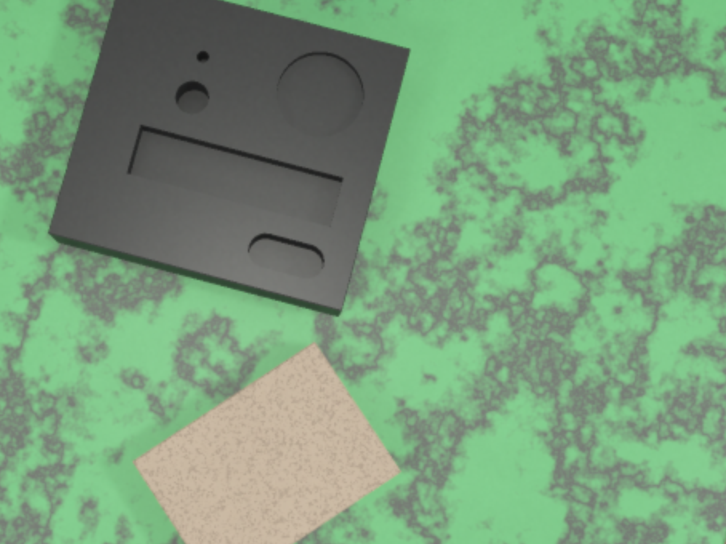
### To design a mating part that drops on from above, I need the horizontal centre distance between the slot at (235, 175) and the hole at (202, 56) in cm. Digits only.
5.5

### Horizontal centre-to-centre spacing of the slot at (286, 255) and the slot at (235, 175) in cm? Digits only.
4.2

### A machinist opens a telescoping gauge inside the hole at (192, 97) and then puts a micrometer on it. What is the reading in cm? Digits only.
1.5

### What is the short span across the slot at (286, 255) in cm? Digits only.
1.5

